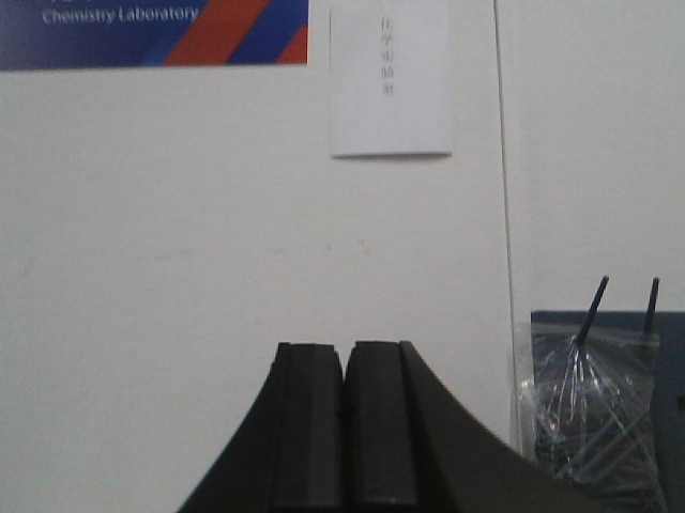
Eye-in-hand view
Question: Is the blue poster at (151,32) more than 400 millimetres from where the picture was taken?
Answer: yes

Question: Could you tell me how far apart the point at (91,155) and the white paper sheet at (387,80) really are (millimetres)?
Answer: 529 millimetres

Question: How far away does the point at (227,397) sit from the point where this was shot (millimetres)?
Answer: 847 millimetres

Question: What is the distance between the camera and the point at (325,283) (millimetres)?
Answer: 870 millimetres

